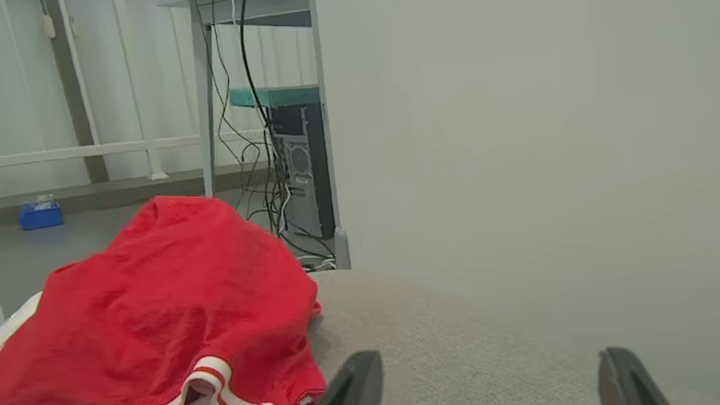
Operator: In the actual world, the garment @ x=155, y=329 is how far from point x=157, y=218?
a) 10 cm b) 6 cm
Robot: a) 10 cm
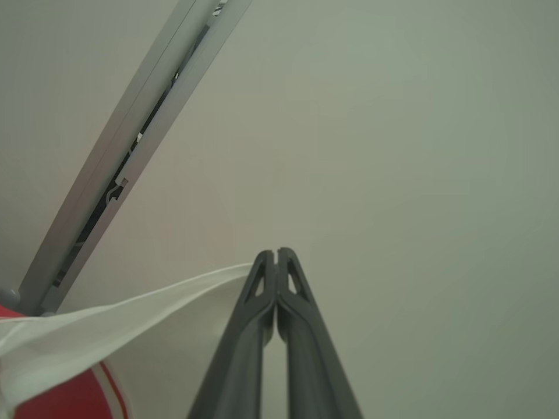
Operator: In the actual world, point x=445, y=310 is how far from the plain pale wall @ x=424, y=146?
a) 12 cm b) 60 cm c) 35 cm d) 20 cm
Robot: d) 20 cm
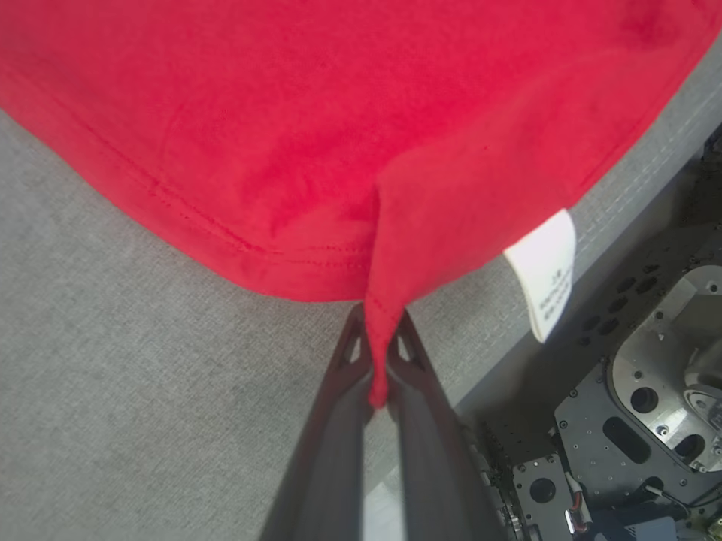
Operator: In the actual world, point x=305, y=96 is how far from point x=167, y=420?
a) 31 cm b) 21 cm c) 14 cm d) 9 cm
Robot: c) 14 cm
